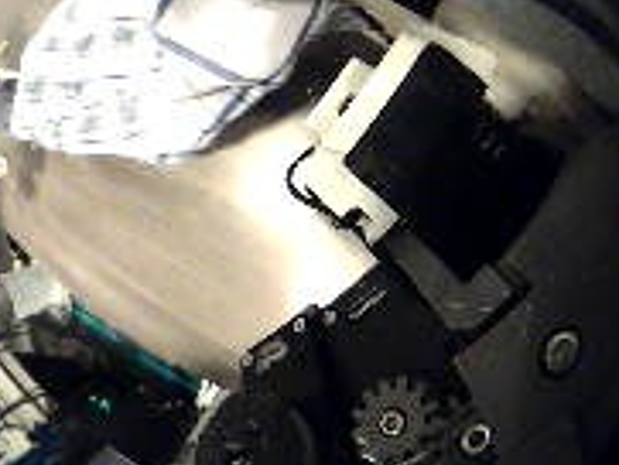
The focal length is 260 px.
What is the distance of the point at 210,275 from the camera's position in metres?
0.239

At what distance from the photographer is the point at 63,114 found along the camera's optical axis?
0.164 metres

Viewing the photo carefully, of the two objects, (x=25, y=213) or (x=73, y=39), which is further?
(x=25, y=213)

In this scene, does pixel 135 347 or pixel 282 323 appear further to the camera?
pixel 135 347

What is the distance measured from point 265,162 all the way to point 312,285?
0.114 m

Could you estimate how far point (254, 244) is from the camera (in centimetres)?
22.7

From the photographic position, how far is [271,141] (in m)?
0.199

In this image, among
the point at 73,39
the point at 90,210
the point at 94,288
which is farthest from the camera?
the point at 94,288

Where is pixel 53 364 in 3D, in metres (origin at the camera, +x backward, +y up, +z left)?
(-0.371, -0.347, 0.519)

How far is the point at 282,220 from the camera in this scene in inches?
8.61

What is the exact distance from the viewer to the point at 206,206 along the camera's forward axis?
0.219 m

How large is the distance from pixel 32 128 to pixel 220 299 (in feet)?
0.946

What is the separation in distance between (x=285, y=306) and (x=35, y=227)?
383 mm

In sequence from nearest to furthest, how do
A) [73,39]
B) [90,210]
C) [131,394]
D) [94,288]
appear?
[73,39]
[90,210]
[94,288]
[131,394]

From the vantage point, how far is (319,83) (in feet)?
0.605

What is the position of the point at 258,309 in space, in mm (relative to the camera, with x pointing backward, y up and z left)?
(-246, -74, 45)

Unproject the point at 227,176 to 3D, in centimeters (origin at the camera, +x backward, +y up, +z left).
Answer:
(-21.0, 4.7, 6.8)

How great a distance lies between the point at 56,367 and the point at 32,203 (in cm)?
40.6

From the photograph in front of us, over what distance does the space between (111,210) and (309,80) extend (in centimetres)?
24.6

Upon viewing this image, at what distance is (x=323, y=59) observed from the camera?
0.179 meters

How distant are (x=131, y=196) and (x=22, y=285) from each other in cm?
36.9

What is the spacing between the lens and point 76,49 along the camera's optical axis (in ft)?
0.486

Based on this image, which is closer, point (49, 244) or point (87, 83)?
point (87, 83)
